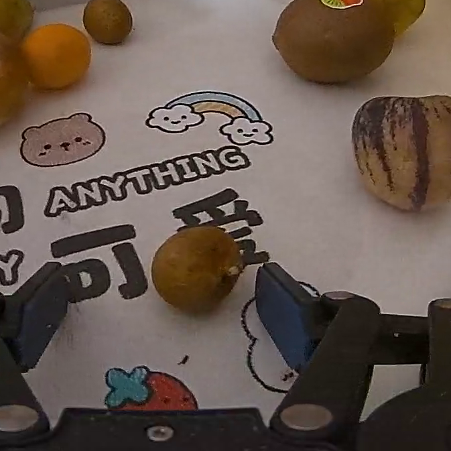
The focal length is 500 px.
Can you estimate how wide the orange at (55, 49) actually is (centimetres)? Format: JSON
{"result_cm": 3.1}
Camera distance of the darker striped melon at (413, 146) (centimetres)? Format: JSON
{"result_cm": 16.3}
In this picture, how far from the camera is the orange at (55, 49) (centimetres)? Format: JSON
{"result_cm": 23.1}
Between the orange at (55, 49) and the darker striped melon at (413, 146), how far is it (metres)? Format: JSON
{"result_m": 0.162}
